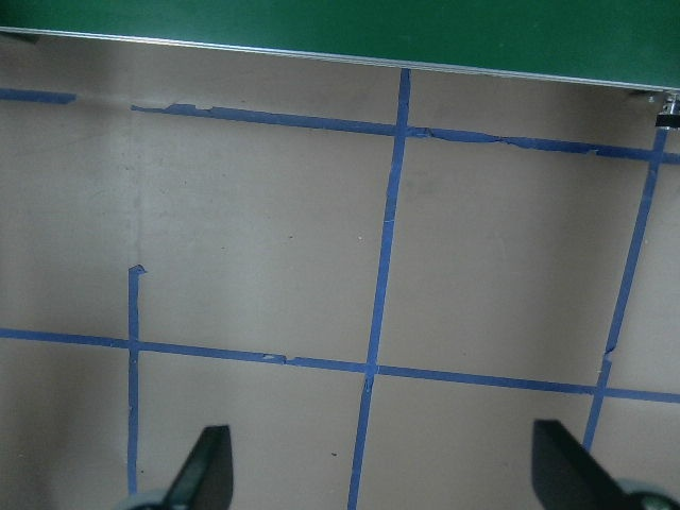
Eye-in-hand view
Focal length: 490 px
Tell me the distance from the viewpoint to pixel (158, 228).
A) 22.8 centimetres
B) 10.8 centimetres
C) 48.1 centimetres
C) 48.1 centimetres

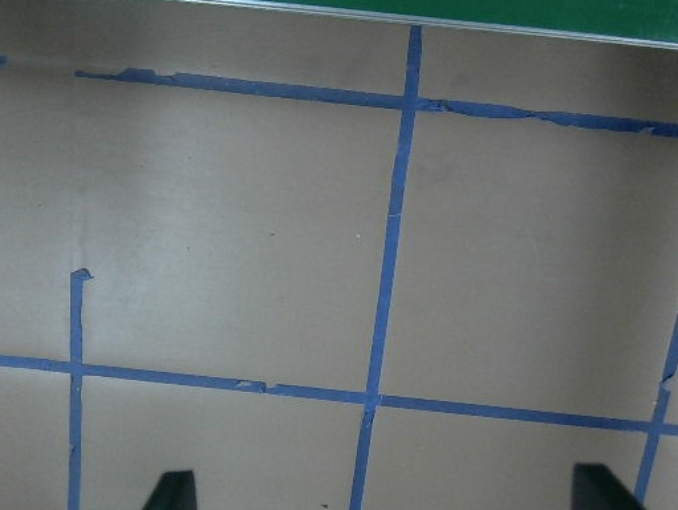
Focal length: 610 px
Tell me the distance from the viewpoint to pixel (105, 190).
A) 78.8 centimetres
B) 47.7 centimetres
B) 47.7 centimetres

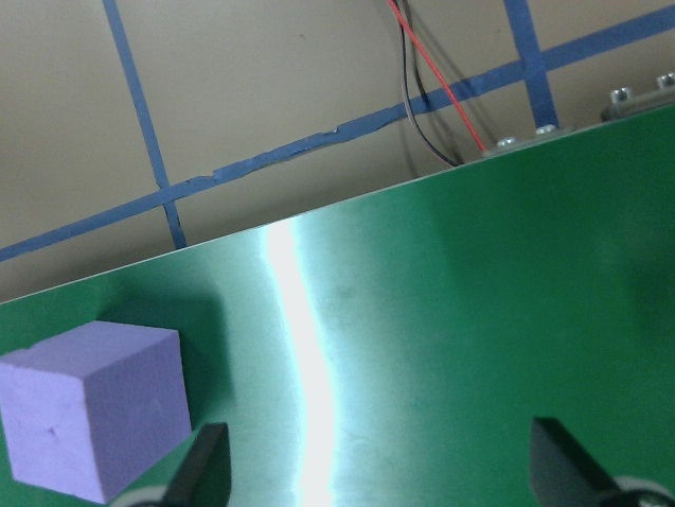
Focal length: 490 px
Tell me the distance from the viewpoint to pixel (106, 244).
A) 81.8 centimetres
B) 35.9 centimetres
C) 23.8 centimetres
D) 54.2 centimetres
B) 35.9 centimetres

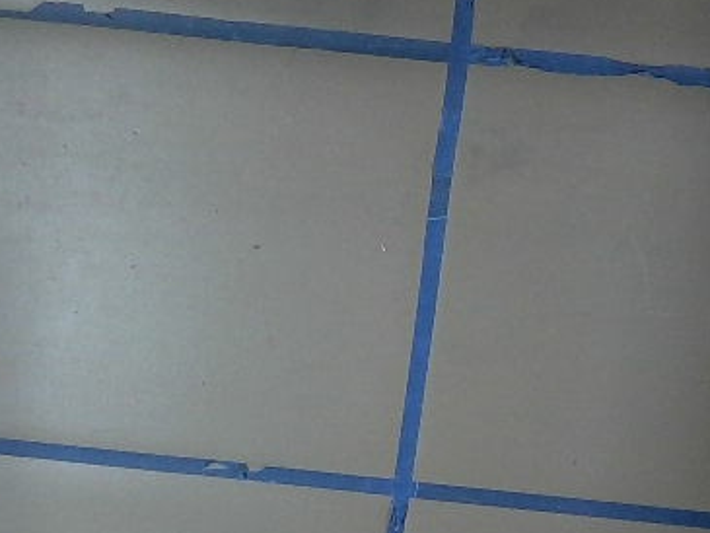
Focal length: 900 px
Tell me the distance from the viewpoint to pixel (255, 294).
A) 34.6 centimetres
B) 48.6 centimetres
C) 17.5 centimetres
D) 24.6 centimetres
B) 48.6 centimetres

